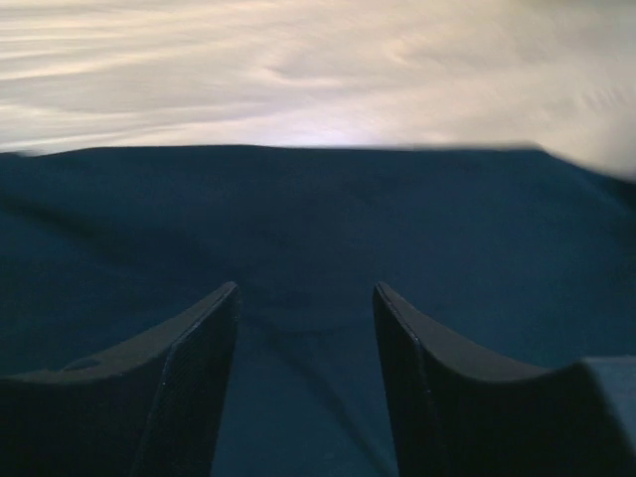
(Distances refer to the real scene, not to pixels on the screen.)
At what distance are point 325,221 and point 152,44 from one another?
0.162m

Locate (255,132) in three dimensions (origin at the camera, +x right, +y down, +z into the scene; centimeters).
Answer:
(-4.5, -7.7, 27.0)

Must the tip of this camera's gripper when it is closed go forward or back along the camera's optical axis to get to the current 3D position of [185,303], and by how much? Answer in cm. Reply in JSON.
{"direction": "forward", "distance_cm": 9.9}

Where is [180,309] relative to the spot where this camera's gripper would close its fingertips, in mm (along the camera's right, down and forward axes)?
(-84, 25, 98)

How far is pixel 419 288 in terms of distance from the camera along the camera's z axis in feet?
1.057

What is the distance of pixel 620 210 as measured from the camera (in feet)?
1.365

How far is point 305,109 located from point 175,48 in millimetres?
94

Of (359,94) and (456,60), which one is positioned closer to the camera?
(359,94)

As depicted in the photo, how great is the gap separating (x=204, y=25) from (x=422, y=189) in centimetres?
20.1

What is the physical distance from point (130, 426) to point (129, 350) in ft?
0.071

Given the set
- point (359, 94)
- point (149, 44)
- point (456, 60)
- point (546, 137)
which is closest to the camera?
point (149, 44)

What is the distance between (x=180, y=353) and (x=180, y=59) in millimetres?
226

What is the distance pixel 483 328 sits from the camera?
349 millimetres

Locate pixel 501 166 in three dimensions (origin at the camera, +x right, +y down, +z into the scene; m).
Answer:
(0.165, -0.071, 0.354)

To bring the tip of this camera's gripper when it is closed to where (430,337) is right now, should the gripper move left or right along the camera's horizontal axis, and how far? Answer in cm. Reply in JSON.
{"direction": "right", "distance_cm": 3.2}

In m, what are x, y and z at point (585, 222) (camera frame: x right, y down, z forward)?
(0.273, -0.023, 0.397)

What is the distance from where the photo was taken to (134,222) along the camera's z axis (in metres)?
0.239

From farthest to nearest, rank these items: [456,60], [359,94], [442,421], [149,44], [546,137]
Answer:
[546,137] > [456,60] > [359,94] > [149,44] > [442,421]

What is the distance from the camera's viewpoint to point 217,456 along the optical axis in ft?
0.853

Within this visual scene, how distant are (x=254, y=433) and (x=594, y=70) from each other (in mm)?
477

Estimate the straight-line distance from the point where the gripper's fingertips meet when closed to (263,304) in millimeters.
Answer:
128

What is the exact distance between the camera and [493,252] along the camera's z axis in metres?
0.351

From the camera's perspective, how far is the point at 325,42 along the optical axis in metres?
0.289

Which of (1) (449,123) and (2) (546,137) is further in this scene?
(2) (546,137)

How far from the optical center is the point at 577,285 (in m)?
0.394

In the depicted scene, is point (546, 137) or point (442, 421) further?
point (546, 137)

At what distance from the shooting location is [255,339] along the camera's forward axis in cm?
26.9
